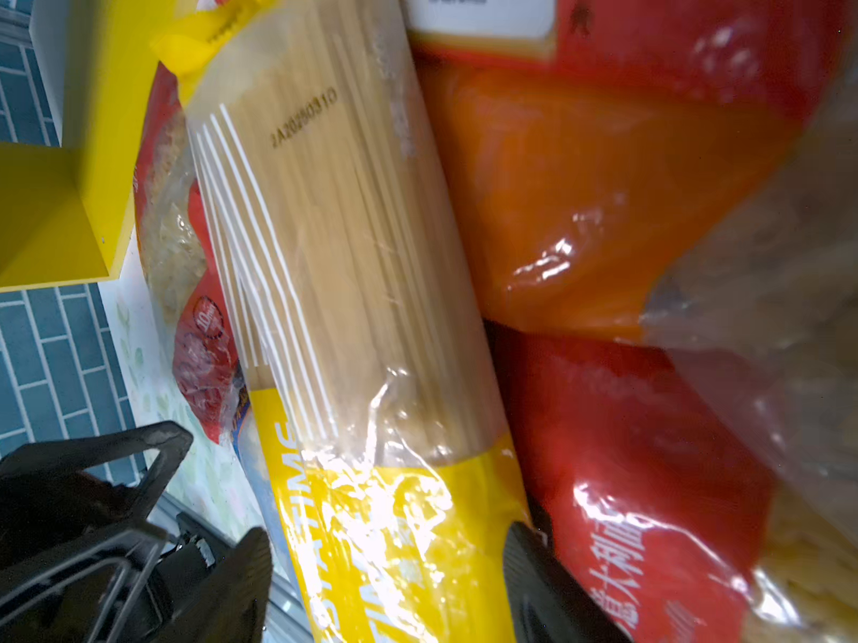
Question: Say right or left: where are the gripper jaws relative to the orange bag located at (592,179) in the photo?
Answer: Left.

Question: Do the gripper's fingertips sit more than 8in away from the red spaghetti pack located at (700,552), measured in a straight line? Answer yes or no.
Answer: No.

Question: Should the red spaghetti pack located at (700,552) go down or up in the frame in order to reach the orange bag located at (592,179)?
Answer: Up.

